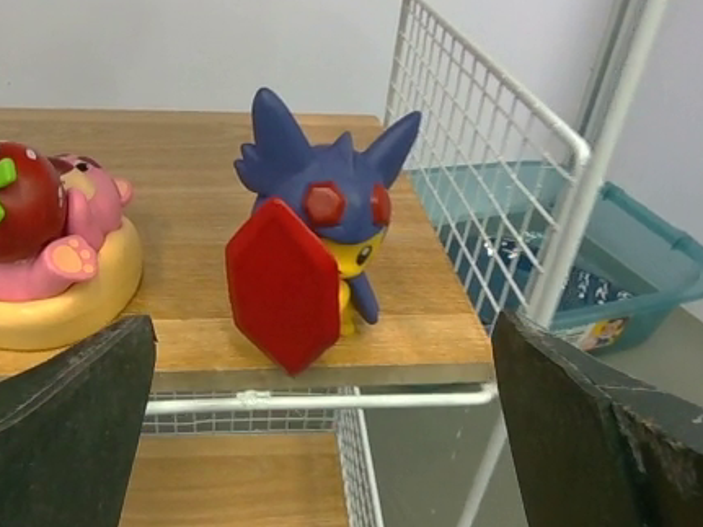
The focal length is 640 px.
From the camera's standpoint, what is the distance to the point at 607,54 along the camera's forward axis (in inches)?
29.77

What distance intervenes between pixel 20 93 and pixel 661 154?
0.677 meters

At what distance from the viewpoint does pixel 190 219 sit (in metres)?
0.238

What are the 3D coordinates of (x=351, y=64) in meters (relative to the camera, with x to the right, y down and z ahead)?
(-0.001, -0.201, 0.640)

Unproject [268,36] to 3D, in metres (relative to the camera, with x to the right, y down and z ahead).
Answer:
(-0.079, -0.214, 0.590)

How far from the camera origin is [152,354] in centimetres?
14.9

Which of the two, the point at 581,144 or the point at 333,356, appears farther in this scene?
the point at 333,356

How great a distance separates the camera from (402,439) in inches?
19.16

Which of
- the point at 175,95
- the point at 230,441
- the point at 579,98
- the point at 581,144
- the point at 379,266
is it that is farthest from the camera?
the point at 579,98

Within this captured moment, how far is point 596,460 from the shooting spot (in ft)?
0.310

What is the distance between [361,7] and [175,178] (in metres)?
0.414

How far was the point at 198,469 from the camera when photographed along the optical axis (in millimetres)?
426

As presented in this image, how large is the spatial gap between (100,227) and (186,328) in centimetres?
3.9

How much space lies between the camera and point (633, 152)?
780 mm

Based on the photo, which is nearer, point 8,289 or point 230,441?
point 8,289

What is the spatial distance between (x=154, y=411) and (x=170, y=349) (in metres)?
0.018

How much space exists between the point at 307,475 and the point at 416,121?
1.081 feet

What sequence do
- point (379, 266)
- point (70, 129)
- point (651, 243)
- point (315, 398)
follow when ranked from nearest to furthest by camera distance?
point (315, 398) < point (379, 266) < point (70, 129) < point (651, 243)

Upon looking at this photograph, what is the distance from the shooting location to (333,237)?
6.08 inches

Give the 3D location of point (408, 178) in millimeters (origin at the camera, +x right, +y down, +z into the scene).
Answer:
(25, -37, 281)

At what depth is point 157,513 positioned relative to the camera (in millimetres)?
396

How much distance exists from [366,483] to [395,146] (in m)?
0.257

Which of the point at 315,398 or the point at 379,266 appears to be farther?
the point at 379,266
